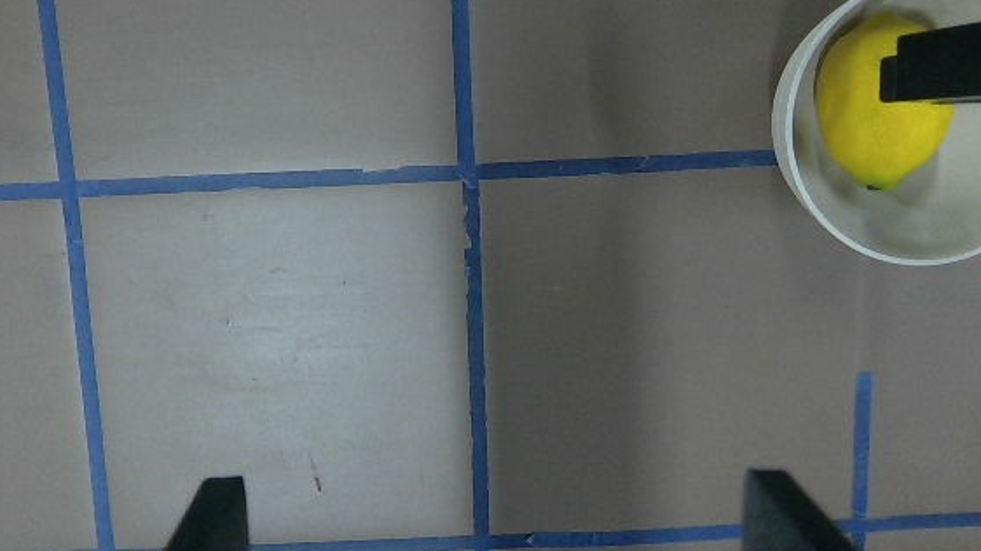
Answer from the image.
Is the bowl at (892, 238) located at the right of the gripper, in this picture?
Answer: yes
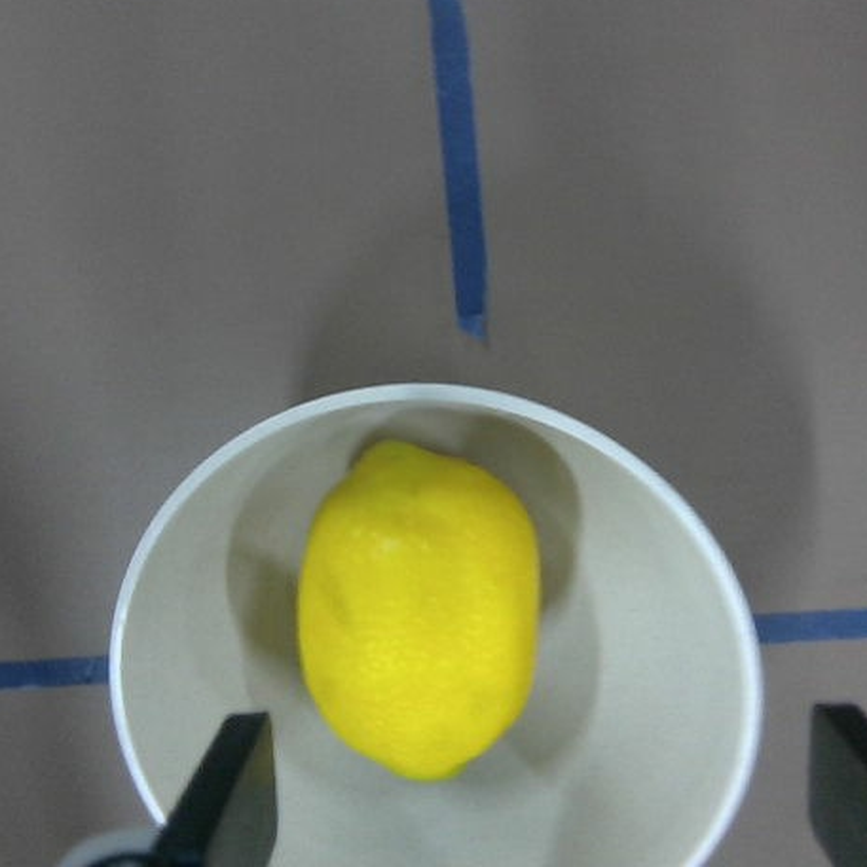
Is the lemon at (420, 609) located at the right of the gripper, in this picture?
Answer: no
